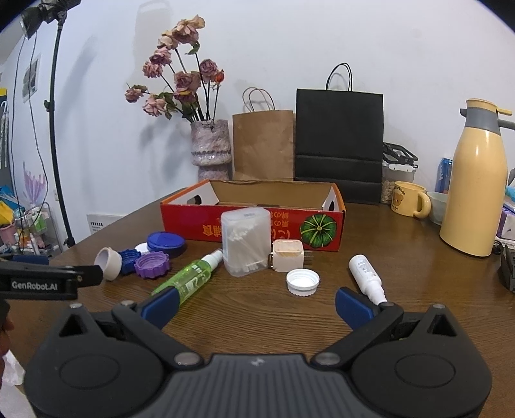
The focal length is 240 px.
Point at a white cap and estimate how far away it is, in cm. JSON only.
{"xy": [302, 282], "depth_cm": 28.1}
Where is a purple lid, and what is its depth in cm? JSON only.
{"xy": [152, 265], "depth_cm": 31.9}
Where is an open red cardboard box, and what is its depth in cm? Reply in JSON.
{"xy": [193, 221], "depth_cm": 41.5}
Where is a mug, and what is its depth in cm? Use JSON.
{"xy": [407, 199], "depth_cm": 53.0}
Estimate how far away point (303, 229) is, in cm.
37.6
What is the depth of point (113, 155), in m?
0.95
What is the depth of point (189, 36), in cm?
41.4
